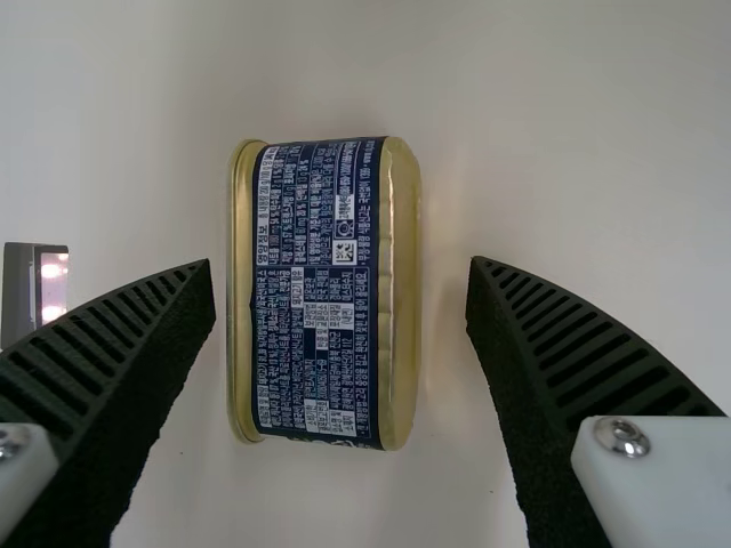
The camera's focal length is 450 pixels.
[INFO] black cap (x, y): not found
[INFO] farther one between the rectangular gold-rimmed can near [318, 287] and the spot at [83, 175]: spot at [83, 175]
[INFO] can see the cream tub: false
